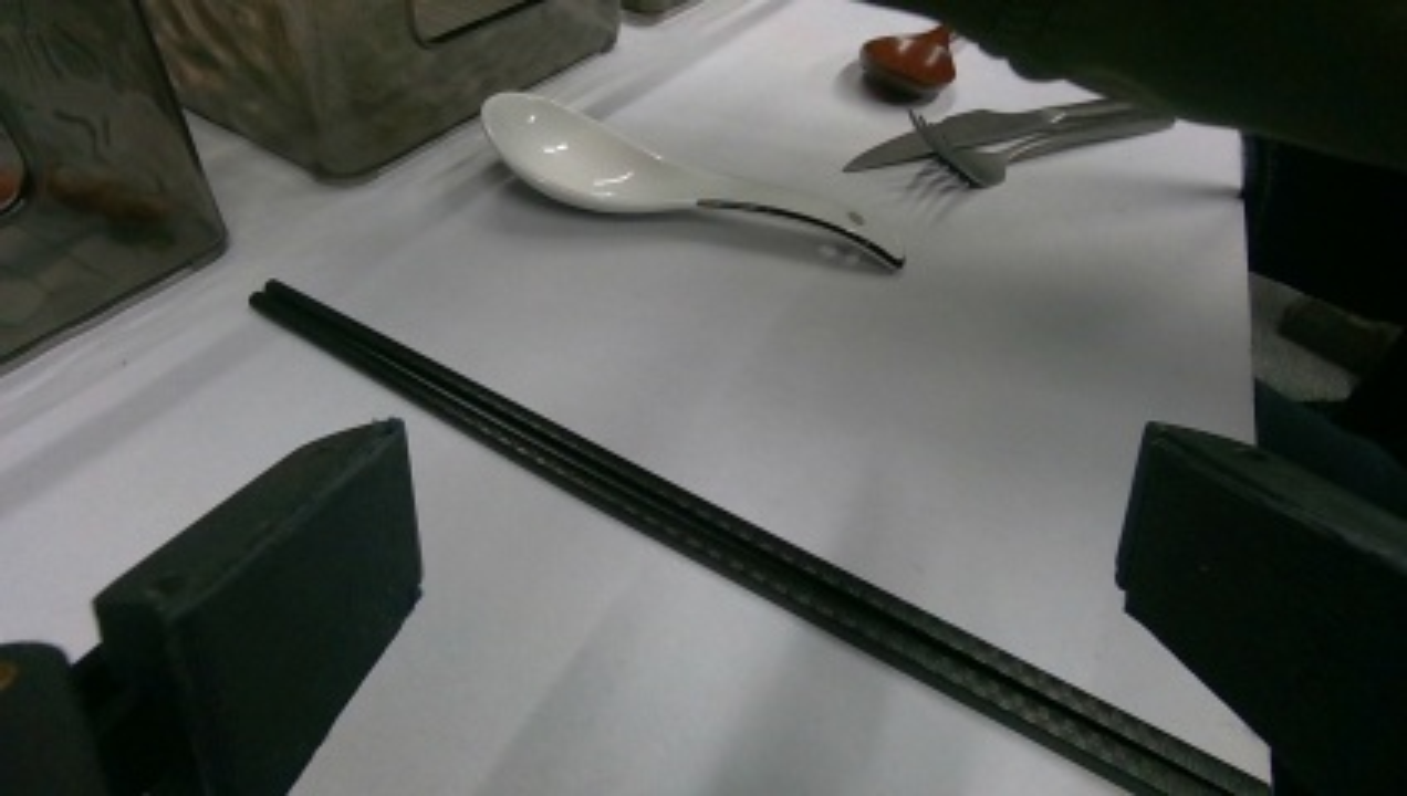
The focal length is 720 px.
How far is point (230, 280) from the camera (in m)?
0.181
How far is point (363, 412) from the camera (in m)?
0.162
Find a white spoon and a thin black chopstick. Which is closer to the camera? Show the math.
White spoon: pixel (598, 174), depth ~ 21.7 cm
Thin black chopstick: pixel (1119, 747), depth ~ 13.8 cm
Compare the depths: 13.8 < 21.7
Closer to the camera: thin black chopstick
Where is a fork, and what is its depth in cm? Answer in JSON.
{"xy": [980, 167], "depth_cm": 28.1}
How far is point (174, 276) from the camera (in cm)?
17.7
